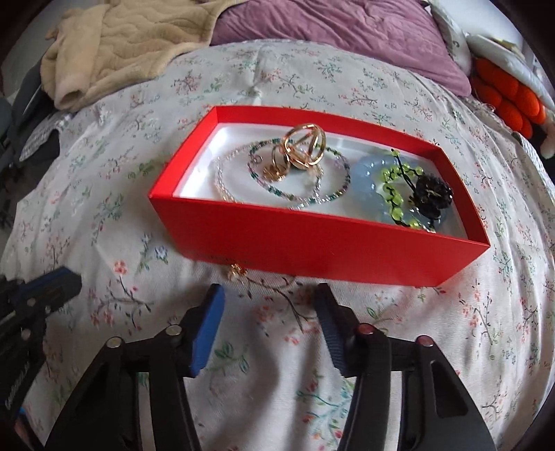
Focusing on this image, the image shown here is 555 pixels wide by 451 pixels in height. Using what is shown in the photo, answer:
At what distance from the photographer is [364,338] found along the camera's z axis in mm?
69

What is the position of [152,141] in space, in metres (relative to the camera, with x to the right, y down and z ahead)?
(-0.133, -0.104, 0.194)

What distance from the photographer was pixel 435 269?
0.319ft

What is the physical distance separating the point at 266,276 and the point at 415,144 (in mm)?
146

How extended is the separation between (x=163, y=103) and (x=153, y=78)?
0.124m

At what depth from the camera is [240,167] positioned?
123 millimetres

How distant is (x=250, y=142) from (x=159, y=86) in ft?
0.983

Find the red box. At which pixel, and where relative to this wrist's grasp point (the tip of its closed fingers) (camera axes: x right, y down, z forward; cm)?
(312, 243), offset (1.7, -3.3, -3.6)

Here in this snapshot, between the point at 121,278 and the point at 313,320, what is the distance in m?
0.125

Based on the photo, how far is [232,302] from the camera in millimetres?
116

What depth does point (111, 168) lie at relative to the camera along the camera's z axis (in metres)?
0.174

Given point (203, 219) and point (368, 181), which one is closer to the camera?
point (203, 219)

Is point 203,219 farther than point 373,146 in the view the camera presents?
No

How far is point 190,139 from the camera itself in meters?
0.109

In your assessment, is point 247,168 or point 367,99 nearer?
point 247,168

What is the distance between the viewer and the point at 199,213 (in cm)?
8.9

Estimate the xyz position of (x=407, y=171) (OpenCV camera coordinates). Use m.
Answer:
(0.090, -0.042, 0.116)

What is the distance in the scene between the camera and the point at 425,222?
0.311 feet

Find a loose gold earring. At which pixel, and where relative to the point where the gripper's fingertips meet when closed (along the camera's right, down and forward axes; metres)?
[237, 270], offset (-0.021, -0.016, -0.006)
